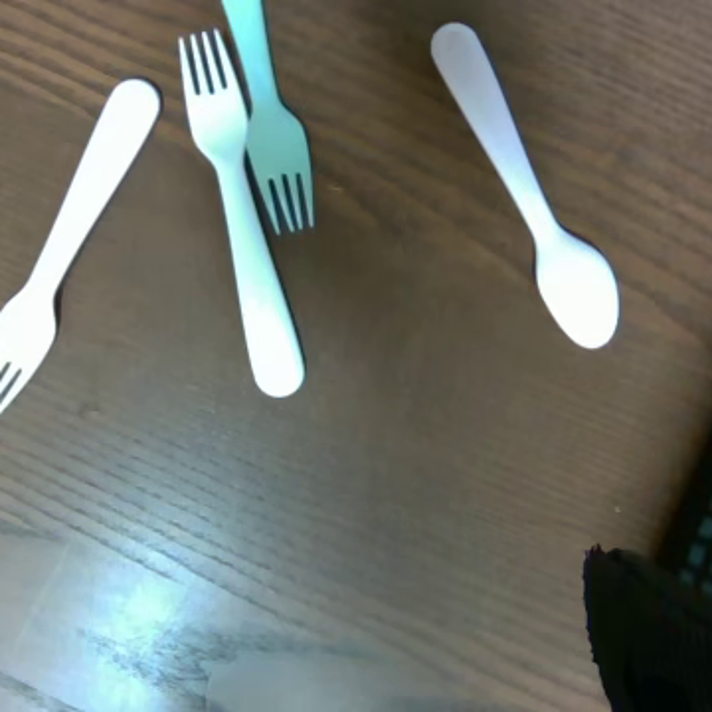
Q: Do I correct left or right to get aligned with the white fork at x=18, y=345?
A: left
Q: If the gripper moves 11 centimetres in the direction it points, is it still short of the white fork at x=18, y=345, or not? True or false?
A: true
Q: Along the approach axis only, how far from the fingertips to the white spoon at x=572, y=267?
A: 20.4 centimetres
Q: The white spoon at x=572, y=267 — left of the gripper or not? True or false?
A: false
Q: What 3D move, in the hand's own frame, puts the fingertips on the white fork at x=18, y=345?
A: left 11.5 centimetres, then down 4.8 centimetres, then forward 18.6 centimetres
